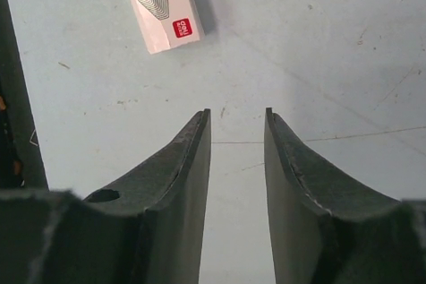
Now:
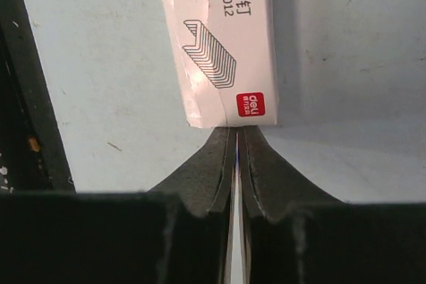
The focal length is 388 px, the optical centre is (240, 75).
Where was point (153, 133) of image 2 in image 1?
[92, 43]
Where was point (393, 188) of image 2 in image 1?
[273, 48]
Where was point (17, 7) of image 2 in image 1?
out of view
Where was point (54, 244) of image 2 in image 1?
on the gripper
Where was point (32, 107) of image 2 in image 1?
[1, 66]
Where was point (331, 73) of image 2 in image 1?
out of view
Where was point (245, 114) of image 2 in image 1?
moved
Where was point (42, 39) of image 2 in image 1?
out of view
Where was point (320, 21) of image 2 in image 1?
out of view
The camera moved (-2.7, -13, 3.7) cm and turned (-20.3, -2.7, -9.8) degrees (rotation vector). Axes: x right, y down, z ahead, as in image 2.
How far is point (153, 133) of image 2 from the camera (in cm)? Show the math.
In image 1: (92, 43)
Lens distortion: small
Without the rotation = (92, 43) rotated by (20.3, 2.7, 9.8) degrees = (118, -130)
Parallax in y = -130 - 133 = -263 px
Pixels from centre = -130 - 75 = -205 px
Depth = (focal length · move down - pixels from centre · move ahead) / parallax = (388 · (-13) - (-205) · 3.7) / (-263) = (-5044 - (-758.5)) / (-263) = -4285.5 / (-263) = 16.3 cm
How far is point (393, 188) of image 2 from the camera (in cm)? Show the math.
In image 1: (273, 48)
Lens distortion: small
Without the rotation = (273, 48) rotated by (20.3, 2.7, 9.8) degrees = (313, -91)
Parallax in y = -91 - 188 = -279 px
Pixels from centre = -91 - 75 = -166 px
Depth = (focal length · move down - pixels from centre · move ahead) / parallax = (388 · (-13) - (-166) · 3.7) / (-279) = (-5044 - (-614.2)) / (-279) = -4429.8 / (-279) = 15.9 cm
